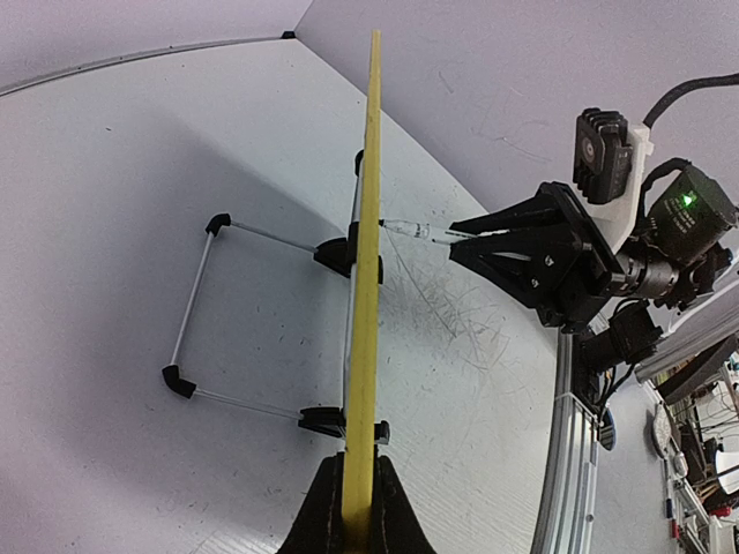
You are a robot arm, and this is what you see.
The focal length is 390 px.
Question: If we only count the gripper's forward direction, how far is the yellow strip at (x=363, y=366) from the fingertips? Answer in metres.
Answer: 0.007 m.

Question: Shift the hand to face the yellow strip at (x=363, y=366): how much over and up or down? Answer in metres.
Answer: 0.000 m to the right, 0.030 m up.

